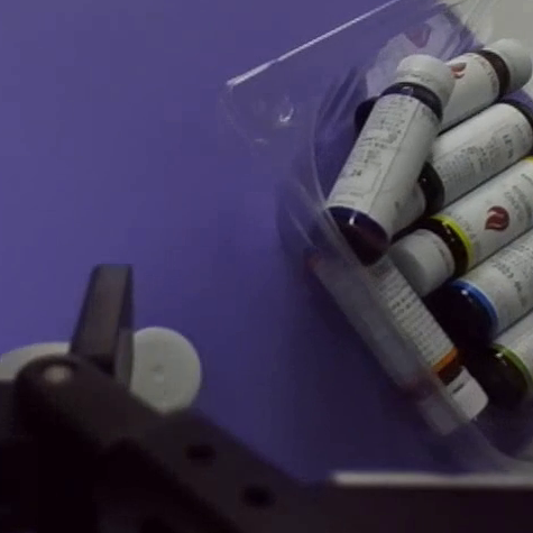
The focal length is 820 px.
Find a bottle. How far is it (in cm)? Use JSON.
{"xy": [371, 193], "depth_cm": 27.0}
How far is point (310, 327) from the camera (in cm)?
29.7
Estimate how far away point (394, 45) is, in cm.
34.1
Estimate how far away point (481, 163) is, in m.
0.306
